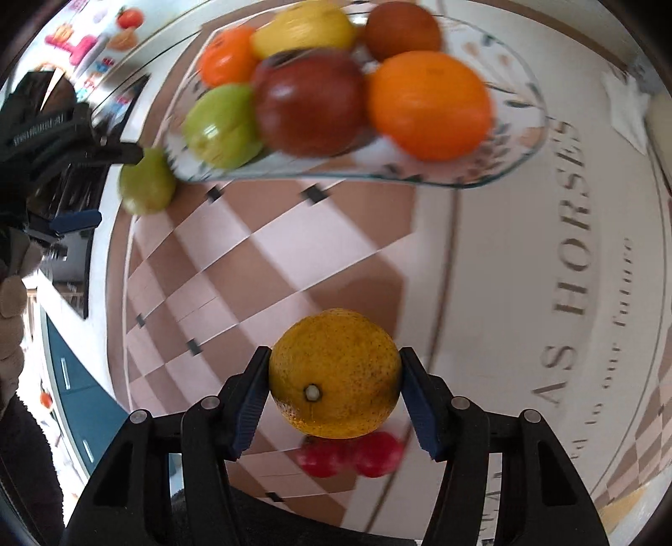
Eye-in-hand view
true distance the red fruit seen at <379, 455> to the spot at pixel <392, 488> ... 2.1 inches
depth reading for the plate seen at <521, 151> ... 3.8 inches
more remote of the red fruit seen at <379, 455> and the loose apple seen at <147, 183> ... the loose apple
camera depth of the spot at pixel <392, 488> ... 5.6 inches
the spot at pixel <179, 335> camera distance ... 7.4 inches
point-to-point distance the spot at pixel <157, 371>–the plate seen at <521, 151> ... 12.8 inches
